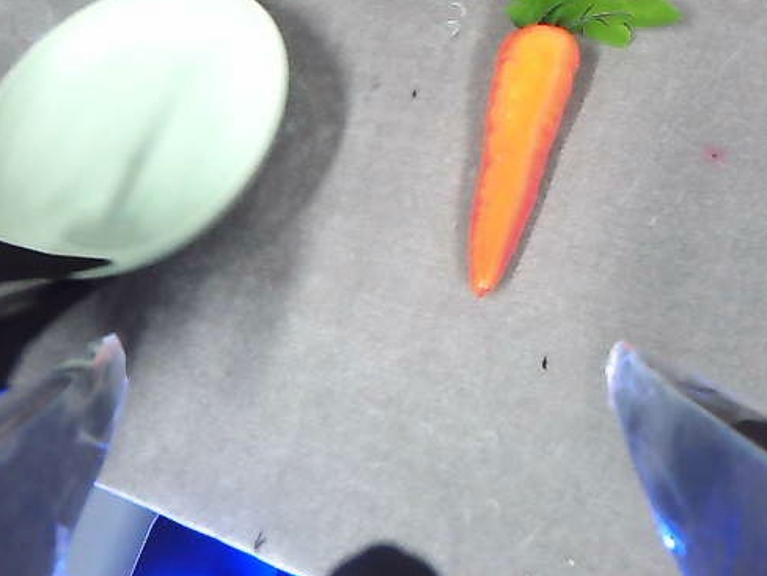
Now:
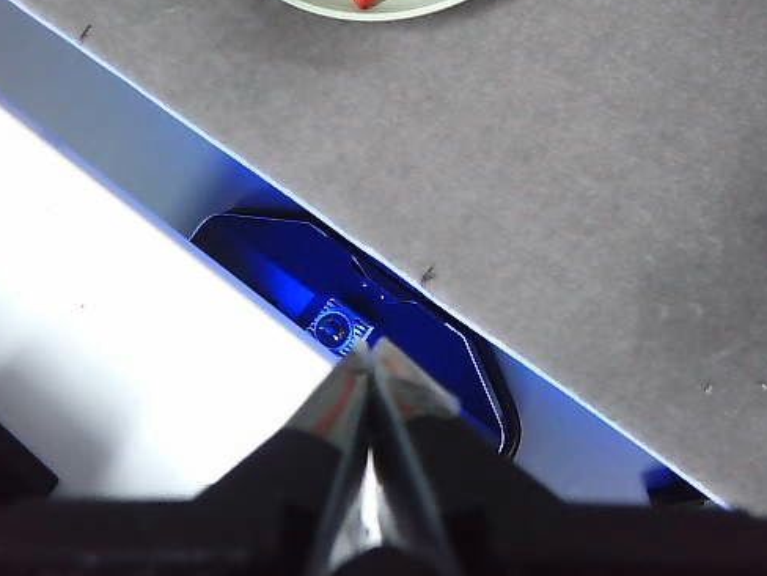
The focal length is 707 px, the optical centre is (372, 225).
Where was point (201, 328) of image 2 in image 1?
out of view
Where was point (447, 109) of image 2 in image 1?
[245, 379]
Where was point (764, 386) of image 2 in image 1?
[572, 561]
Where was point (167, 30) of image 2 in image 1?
hidden
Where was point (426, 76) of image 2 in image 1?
[223, 355]
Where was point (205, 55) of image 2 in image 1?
hidden
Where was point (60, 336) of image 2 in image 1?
out of view
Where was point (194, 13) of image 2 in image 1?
hidden
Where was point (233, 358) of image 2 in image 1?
out of view
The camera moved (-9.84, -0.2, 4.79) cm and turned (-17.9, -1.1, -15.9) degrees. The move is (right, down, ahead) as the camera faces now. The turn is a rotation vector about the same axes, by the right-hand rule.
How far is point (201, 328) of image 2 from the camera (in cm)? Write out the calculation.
Match in image 1: out of view, so can't triangulate
Depth by eye ≈ 34.7 cm
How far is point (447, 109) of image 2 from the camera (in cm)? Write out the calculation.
Match in image 1: (245, 379)
Lens distortion: small
Corrected for the turn = (245, 379) rotated by (17.9, 1.1, 15.9) degrees = (254, 120)
Shift in x = 254 - 447 = -193 px
Pixels from centre = 254 - 372 = -118 px
Depth = (focal length · move right - pixels from centre · move ahead) / shift = (707 · (-9.84) - (-118) · 4.79) / (-193) = (-6956.88 - (-565.22)) / (-193) = -6391.66 / (-193) = 33.1 cm
